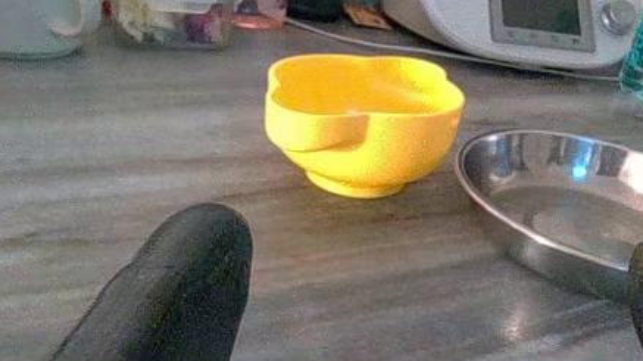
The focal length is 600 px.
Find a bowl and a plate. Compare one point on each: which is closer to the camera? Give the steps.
Bowl: at (359, 121), depth ≈ 27.7 cm
Plate: at (606, 207), depth ≈ 34.9 cm
Compare the depths: 27.7 < 34.9
Closer: bowl
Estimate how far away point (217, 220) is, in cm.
9.5
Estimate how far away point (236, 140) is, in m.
0.370
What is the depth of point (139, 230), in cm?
27.1
